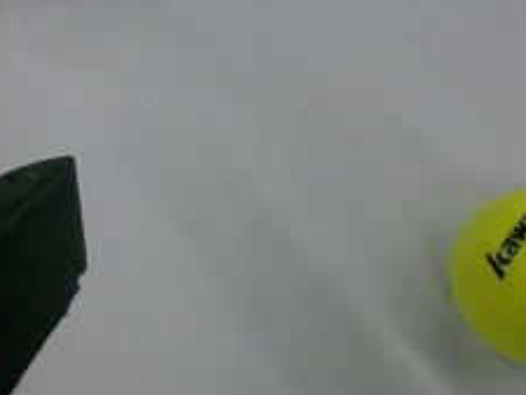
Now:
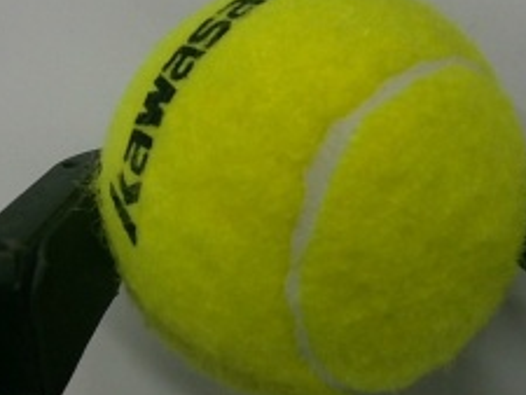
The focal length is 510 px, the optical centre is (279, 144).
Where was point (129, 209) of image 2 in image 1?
[501, 266]
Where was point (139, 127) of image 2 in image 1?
[512, 238]
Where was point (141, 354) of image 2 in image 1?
[411, 332]
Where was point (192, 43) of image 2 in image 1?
out of view
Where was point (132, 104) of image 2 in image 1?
[506, 227]
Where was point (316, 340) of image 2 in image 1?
out of view
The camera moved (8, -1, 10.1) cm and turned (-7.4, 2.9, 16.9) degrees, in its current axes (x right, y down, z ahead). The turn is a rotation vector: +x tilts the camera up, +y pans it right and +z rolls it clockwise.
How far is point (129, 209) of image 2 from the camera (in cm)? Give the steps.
Match in image 1: (501, 266)
Lens distortion: small
With the camera's turn undone = (501, 266) rotated by (7.4, -2.9, -16.9) degrees = (484, 134)
Parallax in x = 484 - 129 = 355 px
Pixels from centre = 484 - 279 = 205 px
Depth = (focal length · move right - pixels from centre · move ahead) / parallax = (510 · 8 - 205 · 10.1) / 355 = (4080 - 2070.5) / 355 = 2009.5 / 355 = 5.7 cm
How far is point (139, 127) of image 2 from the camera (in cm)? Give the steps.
Match in image 1: (512, 238)
Lens distortion: small
With the camera's turn undone = (512, 238) rotated by (7.4, -2.9, -16.9) degrees = (487, 105)
Parallax in x = 487 - 139 = 348 px
Pixels from centre = 487 - 279 = 208 px
Depth = (focal length · move right - pixels from centre · move ahead) / parallax = (510 · 8 - 208 · 10.1) / 348 = (4080 - 2100.8) / 348 = 1979.2 / 348 = 5.7 cm
